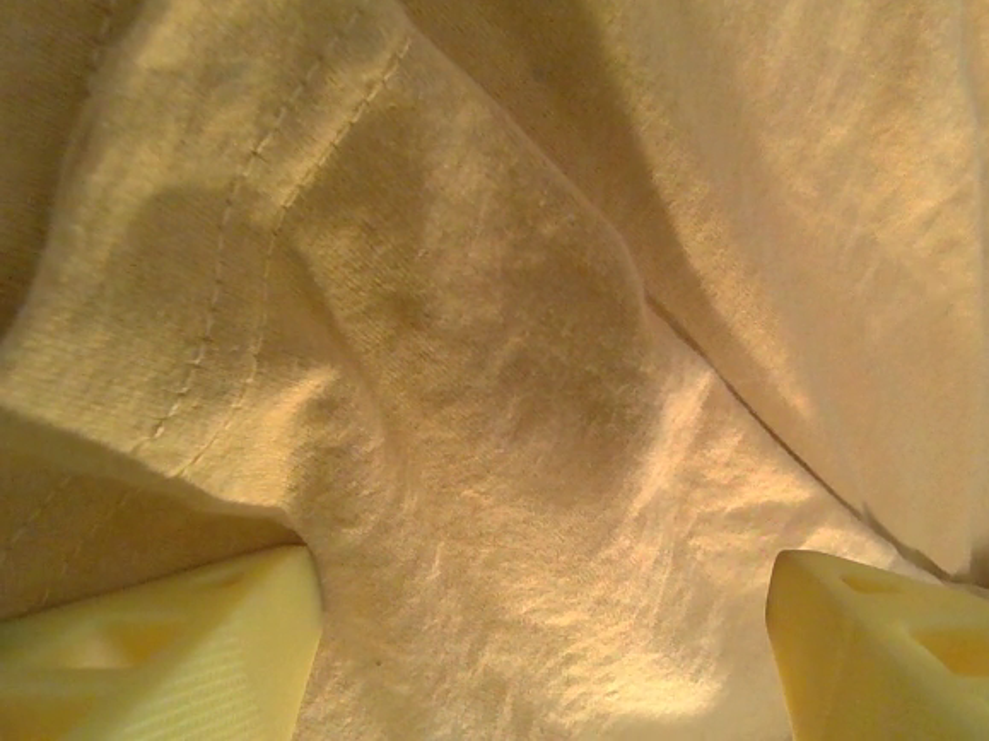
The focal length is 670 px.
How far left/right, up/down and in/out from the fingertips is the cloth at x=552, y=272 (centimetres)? Shift 0.2 cm right, 3.7 cm up and 2.3 cm forward.
